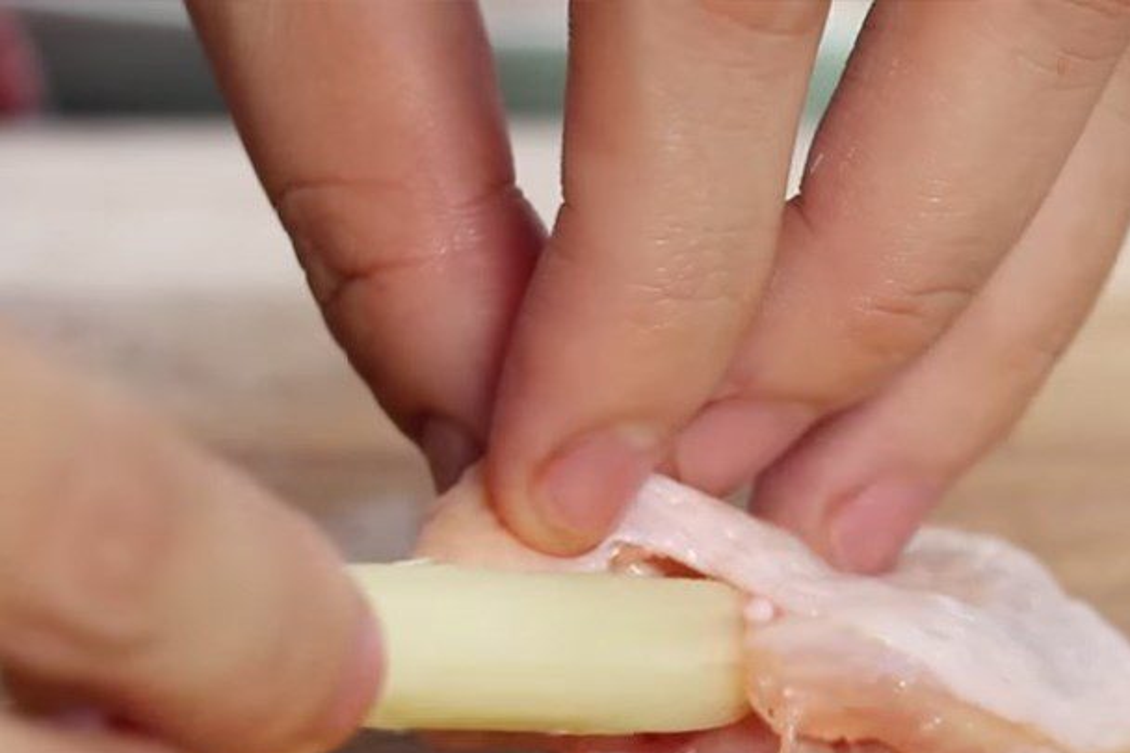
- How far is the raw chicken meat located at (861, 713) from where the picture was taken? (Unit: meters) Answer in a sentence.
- Along the camera's viewing axis, the raw chicken meat located at (861, 713) is 0.273 meters out.
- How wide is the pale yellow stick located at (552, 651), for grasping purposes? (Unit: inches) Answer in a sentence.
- To grasp the pale yellow stick located at (552, 651), the gripper must open about 0.5 inches.
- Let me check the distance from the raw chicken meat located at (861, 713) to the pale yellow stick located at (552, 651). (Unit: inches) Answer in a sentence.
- The Euclidean distance from the raw chicken meat located at (861, 713) to the pale yellow stick located at (552, 651) measures 1.2 inches.
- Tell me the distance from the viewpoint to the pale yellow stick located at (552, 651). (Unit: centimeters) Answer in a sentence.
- The depth of the pale yellow stick located at (552, 651) is 25.6 centimeters.
